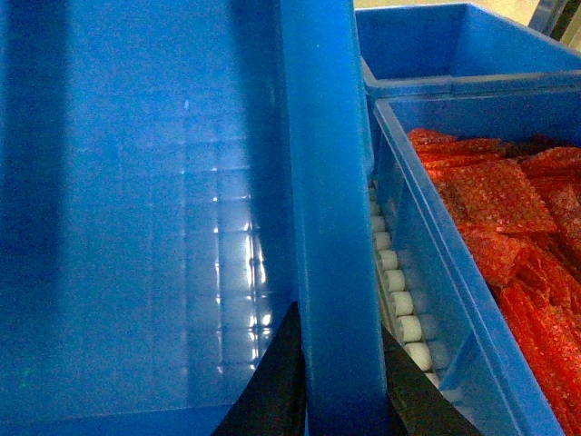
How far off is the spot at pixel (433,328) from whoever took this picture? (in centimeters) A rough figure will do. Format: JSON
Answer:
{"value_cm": 35}
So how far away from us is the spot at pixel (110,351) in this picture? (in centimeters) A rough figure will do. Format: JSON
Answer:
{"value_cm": 21}
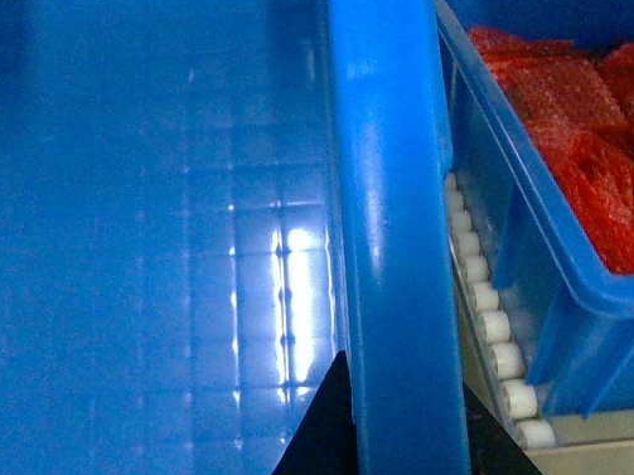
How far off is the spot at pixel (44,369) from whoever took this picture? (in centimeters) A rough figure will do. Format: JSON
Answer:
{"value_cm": 23}
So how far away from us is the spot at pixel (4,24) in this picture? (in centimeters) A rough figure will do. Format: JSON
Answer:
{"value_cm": 25}
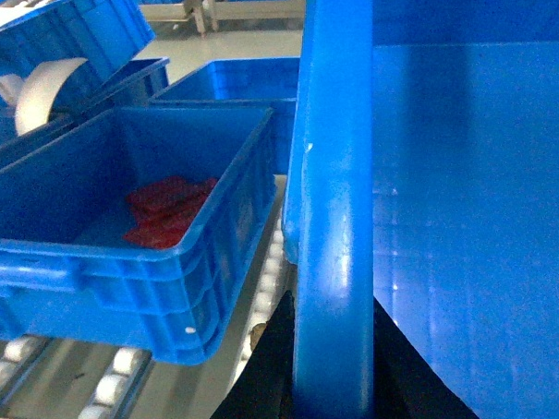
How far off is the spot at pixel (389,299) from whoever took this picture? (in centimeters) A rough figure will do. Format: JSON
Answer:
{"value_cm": 23}
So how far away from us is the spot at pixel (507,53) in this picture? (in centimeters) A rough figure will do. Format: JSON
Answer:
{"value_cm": 26}
